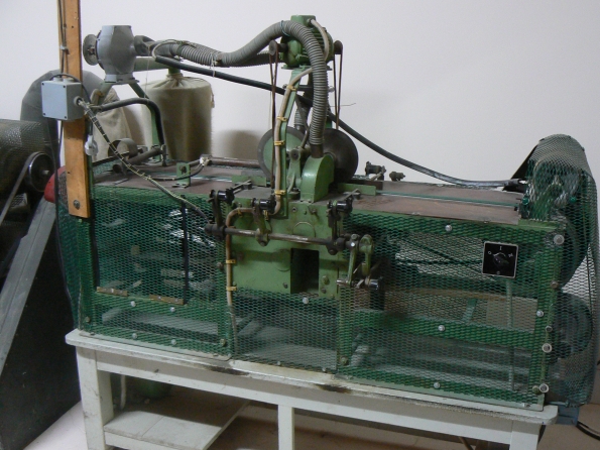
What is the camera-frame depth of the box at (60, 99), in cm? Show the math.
Edge pixels: (62, 78), (62, 120)
True size across the line of sight ≈ 14.4 cm
Apparent size = 120 - 78 = 42 px
Focal length ≈ 710 px
Distance = focal length · true size / apparent size = 710 · 14.4 / 42 = 243.4 cm
